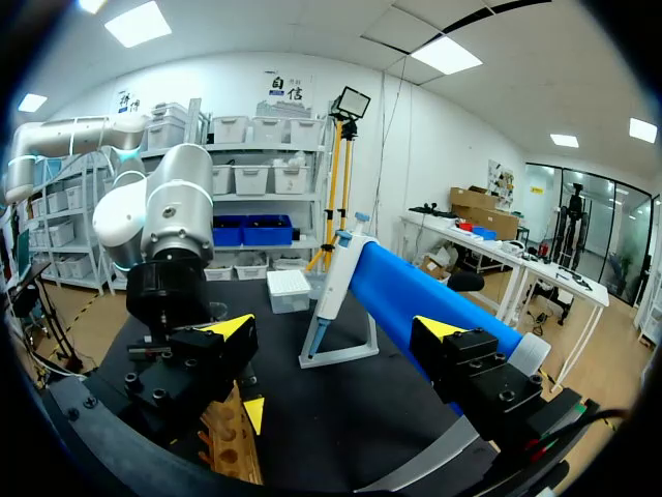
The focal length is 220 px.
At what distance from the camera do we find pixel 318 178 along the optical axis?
83.53 inches

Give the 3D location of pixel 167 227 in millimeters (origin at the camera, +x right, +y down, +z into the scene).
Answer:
(-172, -15, 174)

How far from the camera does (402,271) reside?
0.197 metres

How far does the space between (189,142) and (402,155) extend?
94.62 inches

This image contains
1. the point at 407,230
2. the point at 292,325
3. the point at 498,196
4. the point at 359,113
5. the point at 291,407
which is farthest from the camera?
the point at 498,196

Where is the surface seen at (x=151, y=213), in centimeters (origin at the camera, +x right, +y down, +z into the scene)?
(-20.5, -3.1, 17.8)

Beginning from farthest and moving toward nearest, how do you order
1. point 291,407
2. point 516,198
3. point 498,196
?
point 516,198
point 498,196
point 291,407

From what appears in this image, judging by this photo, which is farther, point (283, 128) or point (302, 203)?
point (302, 203)

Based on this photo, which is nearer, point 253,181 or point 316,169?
point 253,181

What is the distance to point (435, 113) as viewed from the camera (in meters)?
2.546

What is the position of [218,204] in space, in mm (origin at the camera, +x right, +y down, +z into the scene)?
(-1229, -395, 2043)

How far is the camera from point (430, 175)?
2.787 meters

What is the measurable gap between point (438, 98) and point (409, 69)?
31.50 inches

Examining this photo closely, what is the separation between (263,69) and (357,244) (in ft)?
8.304

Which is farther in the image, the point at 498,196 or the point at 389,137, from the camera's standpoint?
the point at 498,196

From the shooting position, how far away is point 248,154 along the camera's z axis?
1883 mm

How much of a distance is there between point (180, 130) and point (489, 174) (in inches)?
184.23

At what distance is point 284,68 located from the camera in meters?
1.809

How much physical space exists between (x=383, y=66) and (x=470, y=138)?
6.340ft

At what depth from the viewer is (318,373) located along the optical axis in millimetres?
358

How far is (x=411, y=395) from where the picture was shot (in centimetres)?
30.3

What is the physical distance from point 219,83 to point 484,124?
4236 millimetres

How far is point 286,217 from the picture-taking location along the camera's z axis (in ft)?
7.149
